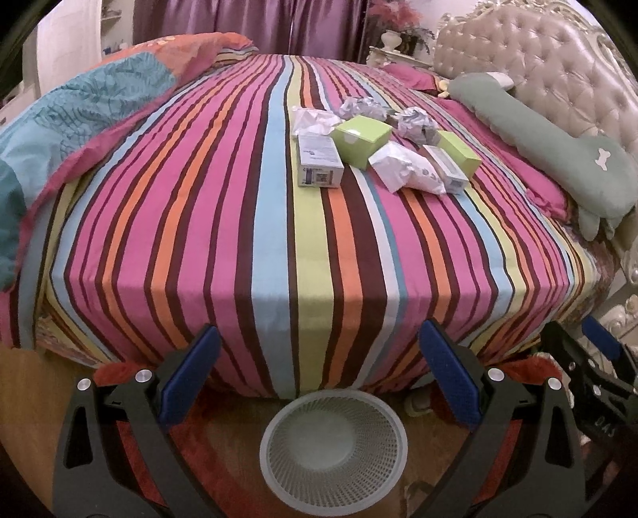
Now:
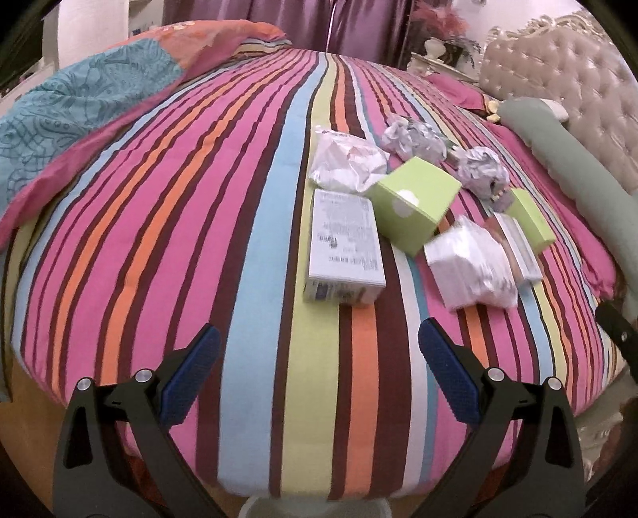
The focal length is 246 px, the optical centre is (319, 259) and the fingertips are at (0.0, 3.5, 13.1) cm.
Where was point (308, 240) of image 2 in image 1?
[297, 160]
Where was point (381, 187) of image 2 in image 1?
[336, 129]
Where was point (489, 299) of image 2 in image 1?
[416, 181]
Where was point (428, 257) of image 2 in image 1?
[371, 163]
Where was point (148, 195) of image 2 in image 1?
[182, 153]
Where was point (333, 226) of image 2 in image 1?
[310, 147]
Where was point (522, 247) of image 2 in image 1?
[447, 161]
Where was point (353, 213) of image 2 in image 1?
[321, 142]
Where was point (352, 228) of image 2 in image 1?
[321, 147]
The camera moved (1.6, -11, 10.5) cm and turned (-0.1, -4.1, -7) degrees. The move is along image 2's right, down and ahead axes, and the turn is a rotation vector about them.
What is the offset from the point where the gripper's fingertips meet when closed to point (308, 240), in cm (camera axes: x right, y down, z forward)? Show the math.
Same point in image 1: (297, 160)
Lens distortion: too large to triangulate
Depth by eye: about 16.2 cm
Right of the camera = (x - centre x) * depth / focal length = (308 - 319) * 16.2 / 246 = -0.7 cm
Down from the camera = (y - centre y) * depth / focal length = (240 - 259) * 16.2 / 246 = -1.3 cm
From the fingertips = (right, down, depth) - fingertips = (-0.7, -1.3, 16.2) - (0.0, 3.5, 13.1) = (-0.7, -4.8, 3.1) cm
Between the fingers? no
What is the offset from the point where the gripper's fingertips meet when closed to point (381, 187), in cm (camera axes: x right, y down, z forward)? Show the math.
Same point in image 1: (336, 129)
Lens distortion: too large to triangulate
Depth by eye: about 18.0 cm
Right of the camera: about 4.8 cm
Down from the camera: about -5.6 cm
From the fingertips = (right, down, depth) - fingertips = (4.8, -5.6, 18.0) - (0.0, 3.5, 13.1) = (4.8, -9.1, 4.9) cm
Between the fingers? no
